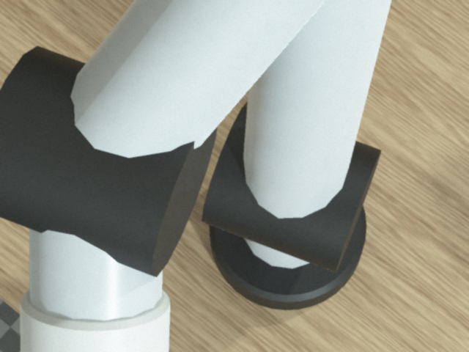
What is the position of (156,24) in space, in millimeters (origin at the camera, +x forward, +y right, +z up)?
(629, -34, 66)

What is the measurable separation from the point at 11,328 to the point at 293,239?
0.98 meters

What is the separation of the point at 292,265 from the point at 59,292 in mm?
343

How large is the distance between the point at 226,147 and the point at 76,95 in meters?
0.25

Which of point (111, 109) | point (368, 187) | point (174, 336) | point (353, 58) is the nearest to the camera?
point (111, 109)

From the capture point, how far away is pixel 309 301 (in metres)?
1.02

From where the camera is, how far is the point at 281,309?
1.04m

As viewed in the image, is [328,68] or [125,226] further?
[328,68]

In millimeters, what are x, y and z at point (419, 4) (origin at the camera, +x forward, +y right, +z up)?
(1118, 143, 132)

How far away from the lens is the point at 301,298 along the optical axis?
3.328 ft

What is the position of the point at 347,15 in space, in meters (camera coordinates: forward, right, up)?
(0.663, 0.052, 0.073)

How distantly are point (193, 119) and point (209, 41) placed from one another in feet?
0.14

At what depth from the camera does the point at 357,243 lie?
102.4 centimetres

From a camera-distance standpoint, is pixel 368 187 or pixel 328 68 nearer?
pixel 328 68

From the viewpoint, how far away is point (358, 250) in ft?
3.36

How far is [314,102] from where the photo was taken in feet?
2.45

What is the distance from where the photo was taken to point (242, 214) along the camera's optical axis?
91.7cm

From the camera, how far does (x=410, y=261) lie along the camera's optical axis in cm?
105.6

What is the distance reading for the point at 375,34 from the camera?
70.3 centimetres

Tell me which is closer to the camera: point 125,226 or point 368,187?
point 125,226

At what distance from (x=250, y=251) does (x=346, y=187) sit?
0.465 feet

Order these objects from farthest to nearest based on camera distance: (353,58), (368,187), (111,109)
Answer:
(368,187), (353,58), (111,109)
